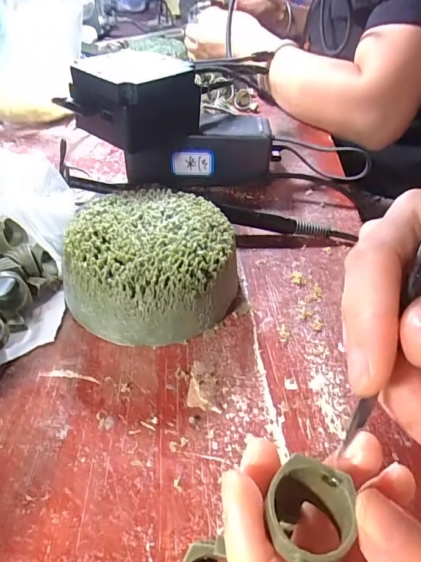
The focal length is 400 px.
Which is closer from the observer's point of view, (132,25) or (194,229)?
(194,229)

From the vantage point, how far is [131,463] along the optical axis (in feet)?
0.602

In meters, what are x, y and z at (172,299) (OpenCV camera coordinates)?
(-0.021, 0.010, 0.218)

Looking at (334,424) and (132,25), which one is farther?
(132,25)

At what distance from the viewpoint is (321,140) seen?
47.0cm

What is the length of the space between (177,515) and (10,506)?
7.0 centimetres

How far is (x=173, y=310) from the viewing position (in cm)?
22.2

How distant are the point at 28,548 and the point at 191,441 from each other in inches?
3.01

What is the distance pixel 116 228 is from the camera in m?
0.239

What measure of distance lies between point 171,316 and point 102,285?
0.134 feet

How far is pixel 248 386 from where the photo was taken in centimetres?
21.6

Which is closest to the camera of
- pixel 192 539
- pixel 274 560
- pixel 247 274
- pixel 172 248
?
pixel 274 560

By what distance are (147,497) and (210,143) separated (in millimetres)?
273

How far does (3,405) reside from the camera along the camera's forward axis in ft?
0.671

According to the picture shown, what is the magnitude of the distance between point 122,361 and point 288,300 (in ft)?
0.372

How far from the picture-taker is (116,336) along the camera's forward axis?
23.0cm

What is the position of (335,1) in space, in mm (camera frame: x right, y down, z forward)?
(166, -371, 537)

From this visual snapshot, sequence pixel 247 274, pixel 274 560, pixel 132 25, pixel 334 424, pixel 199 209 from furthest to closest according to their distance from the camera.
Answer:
pixel 132 25
pixel 247 274
pixel 199 209
pixel 334 424
pixel 274 560

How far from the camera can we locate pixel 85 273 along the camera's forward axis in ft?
0.715

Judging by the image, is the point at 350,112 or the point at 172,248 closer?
the point at 172,248

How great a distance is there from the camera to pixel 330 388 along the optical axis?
216 mm

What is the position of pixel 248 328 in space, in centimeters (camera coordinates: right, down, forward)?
(2.3, 2.9, 24.6)

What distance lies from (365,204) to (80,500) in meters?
0.627
